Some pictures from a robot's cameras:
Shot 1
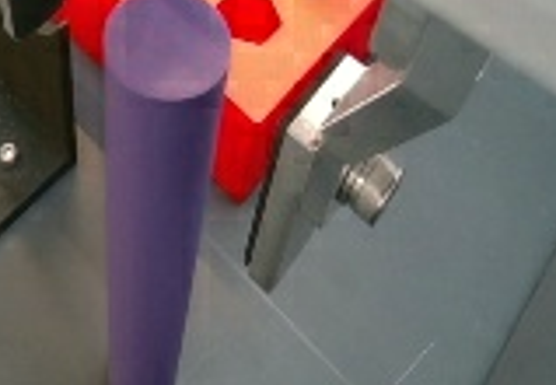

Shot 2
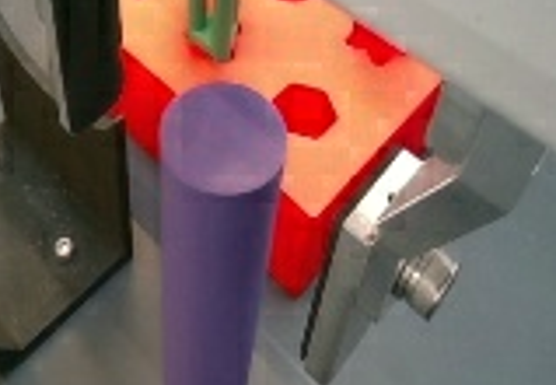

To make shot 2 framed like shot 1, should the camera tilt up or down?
down
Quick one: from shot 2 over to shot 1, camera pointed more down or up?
down
